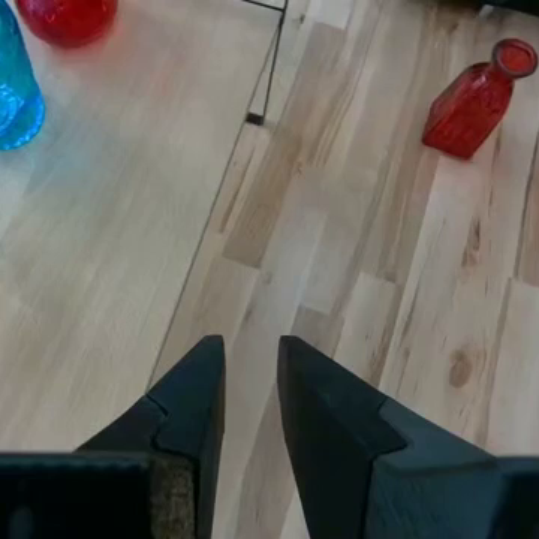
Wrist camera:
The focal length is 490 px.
the red vase at (470, 105) end-to-end length	11.5 centimetres
the red vase at (470, 105) grip opening	5.2 centimetres
the red vase at (470, 105) distance to camera	43.1 centimetres
